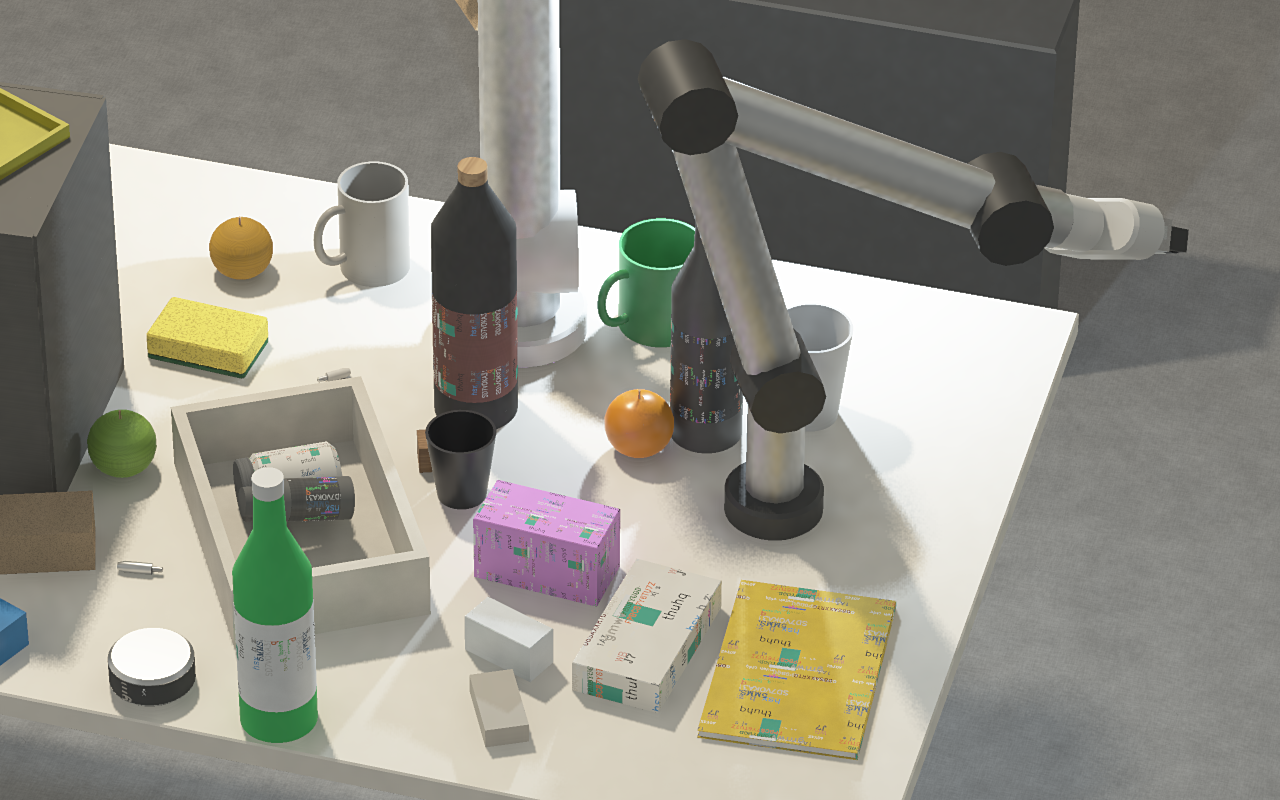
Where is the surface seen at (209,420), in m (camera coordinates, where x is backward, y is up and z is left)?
(-5.332, -0.021, 0.442)

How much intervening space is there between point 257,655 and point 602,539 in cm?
39.5

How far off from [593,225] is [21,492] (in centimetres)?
169.5

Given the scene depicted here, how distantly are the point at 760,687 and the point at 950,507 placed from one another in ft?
1.160

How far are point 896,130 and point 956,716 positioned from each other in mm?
803

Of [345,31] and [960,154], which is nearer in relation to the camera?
[960,154]

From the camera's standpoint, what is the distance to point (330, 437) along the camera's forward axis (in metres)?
5.389

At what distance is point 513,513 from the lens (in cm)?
519.2

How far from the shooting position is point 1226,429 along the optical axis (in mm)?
6741

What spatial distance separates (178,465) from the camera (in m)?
5.339

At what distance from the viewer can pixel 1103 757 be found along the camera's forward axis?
6.243 metres

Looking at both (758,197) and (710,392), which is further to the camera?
(758,197)

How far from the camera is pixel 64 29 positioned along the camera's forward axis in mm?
7443

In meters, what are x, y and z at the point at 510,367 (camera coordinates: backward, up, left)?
(-5.387, 0.034, 0.134)

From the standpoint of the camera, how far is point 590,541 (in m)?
5.158

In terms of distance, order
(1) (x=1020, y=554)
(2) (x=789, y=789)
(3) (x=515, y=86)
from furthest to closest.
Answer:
(1) (x=1020, y=554), (3) (x=515, y=86), (2) (x=789, y=789)

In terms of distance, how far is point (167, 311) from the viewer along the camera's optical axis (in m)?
5.521
